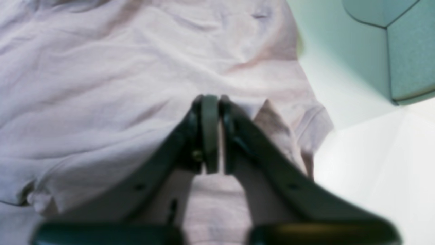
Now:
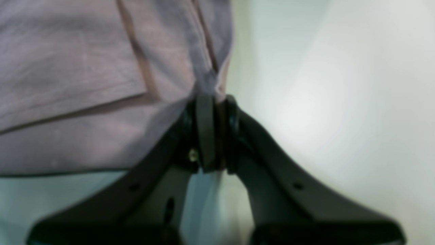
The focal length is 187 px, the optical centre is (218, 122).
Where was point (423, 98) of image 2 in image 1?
out of view
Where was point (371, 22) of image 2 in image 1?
[391, 219]
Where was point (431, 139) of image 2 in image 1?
out of view
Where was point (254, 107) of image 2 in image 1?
out of view
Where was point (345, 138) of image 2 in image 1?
out of view
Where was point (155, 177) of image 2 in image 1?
on the gripper
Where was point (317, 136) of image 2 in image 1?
out of view
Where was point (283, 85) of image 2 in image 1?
out of view
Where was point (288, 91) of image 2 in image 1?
out of view
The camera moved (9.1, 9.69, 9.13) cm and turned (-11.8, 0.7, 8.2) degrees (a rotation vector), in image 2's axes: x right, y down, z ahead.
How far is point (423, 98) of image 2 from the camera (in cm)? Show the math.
Match in image 1: out of view, so can't triangulate
Depth by eye ≈ 11.9 cm
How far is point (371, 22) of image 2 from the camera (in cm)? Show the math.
Match in image 1: (391, 219)
Lens distortion: small
Corrected for the turn = (391, 219) rotated by (11.8, -0.7, -8.2) degrees = (384, 151)
Shift in y = 151 - 22 = 129 px
Pixels from centre = 151 - 122 = 29 px
Depth = (focal length × move down - pixels from centre × move ahead) / shift = (187 × 9.69 - 29 × 9.13) / 129 = (1812.03 - 264.77) / 129 = 1547.26 / 129 = 12.0 cm
